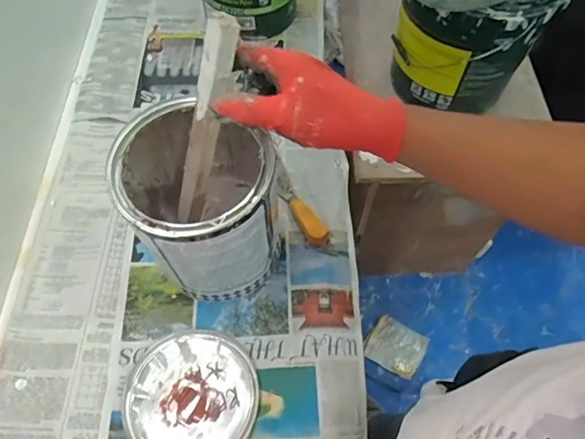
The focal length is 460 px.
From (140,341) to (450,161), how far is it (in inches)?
16.53

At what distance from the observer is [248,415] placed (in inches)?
20.61

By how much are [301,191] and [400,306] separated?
37.99 inches

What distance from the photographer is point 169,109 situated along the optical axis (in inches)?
18.91

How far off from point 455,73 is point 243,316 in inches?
25.49

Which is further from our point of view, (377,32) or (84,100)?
(377,32)

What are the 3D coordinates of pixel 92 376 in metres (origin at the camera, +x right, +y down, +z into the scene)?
(-0.238, 0.187, 0.550)

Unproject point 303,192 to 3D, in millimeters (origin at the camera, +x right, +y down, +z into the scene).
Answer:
(17, -39, 672)

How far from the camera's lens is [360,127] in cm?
39.4

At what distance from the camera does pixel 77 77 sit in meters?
0.767

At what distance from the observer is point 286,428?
520mm

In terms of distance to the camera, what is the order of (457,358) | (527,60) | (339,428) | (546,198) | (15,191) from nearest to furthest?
(546,198) → (339,428) → (15,191) → (527,60) → (457,358)

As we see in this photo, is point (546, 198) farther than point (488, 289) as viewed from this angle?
No

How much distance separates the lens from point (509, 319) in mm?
1483

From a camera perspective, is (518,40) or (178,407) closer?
(178,407)

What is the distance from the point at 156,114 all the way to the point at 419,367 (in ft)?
3.953

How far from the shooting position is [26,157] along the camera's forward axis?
74.0 cm

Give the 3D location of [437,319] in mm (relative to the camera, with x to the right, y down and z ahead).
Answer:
(468, 322, 1481)

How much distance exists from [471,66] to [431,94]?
11.1 cm

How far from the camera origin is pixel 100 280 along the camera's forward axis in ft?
2.005

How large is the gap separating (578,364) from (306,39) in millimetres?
665

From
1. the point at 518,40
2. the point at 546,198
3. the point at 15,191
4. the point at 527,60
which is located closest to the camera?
the point at 546,198

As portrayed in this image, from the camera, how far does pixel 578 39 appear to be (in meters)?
1.277
